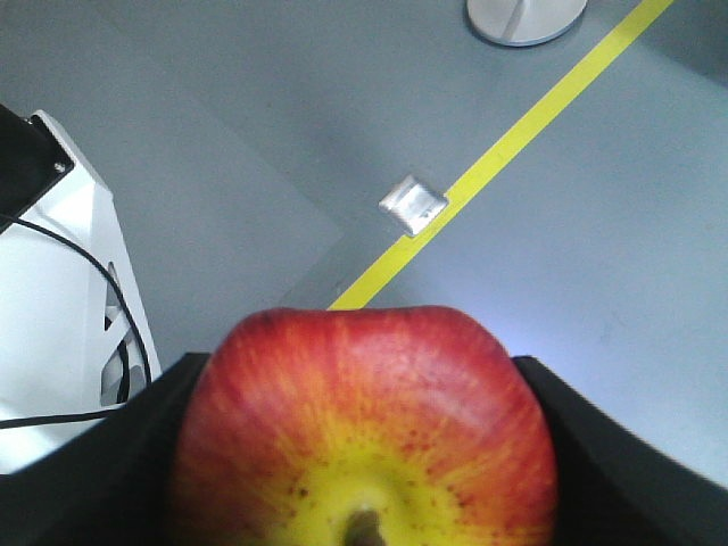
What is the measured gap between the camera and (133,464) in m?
0.079

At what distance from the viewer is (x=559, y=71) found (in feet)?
4.208

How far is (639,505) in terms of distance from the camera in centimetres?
7.0

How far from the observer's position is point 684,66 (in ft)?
3.982

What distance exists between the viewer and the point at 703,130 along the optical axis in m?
1.146

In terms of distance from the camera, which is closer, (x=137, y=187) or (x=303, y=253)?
(x=303, y=253)

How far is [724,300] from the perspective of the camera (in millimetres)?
1010

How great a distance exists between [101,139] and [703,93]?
1.457m

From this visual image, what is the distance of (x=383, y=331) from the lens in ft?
0.326

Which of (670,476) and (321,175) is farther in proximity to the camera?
(321,175)

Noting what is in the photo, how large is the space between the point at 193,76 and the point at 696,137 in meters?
1.230

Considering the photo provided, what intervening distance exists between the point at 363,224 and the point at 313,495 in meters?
1.153

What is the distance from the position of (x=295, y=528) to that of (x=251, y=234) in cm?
123.3

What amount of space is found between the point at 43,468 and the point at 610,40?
56.78 inches

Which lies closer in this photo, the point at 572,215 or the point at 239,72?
the point at 572,215

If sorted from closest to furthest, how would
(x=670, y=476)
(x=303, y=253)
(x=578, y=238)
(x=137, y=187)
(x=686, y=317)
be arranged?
1. (x=670, y=476)
2. (x=686, y=317)
3. (x=578, y=238)
4. (x=303, y=253)
5. (x=137, y=187)

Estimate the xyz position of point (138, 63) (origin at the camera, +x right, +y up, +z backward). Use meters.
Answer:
(-0.638, 0.542, -1.624)

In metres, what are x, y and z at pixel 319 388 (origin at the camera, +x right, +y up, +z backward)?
(-0.007, -0.023, -0.094)

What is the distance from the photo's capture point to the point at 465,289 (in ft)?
3.694

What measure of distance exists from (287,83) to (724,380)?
1154mm

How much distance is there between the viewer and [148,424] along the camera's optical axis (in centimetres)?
8.8

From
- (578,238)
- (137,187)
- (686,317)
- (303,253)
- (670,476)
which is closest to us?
(670,476)

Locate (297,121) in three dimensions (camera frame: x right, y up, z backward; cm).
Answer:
(-15.9, 32.7, -140.1)
